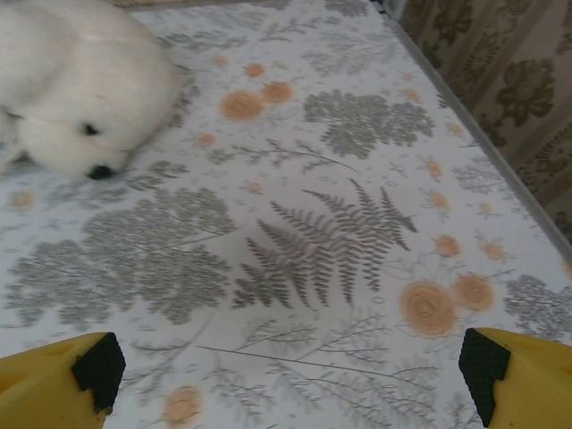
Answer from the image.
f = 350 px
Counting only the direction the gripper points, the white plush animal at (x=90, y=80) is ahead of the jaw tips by 159 millimeters.
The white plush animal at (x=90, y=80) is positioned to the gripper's left.
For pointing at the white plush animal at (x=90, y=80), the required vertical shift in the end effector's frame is up.
